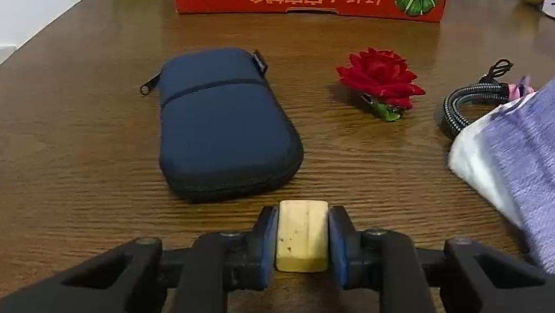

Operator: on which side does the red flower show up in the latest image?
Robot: Right
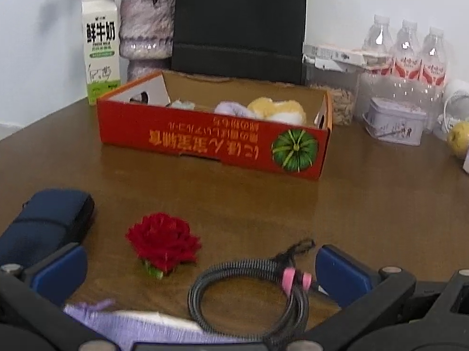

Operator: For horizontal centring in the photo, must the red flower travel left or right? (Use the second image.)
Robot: Right
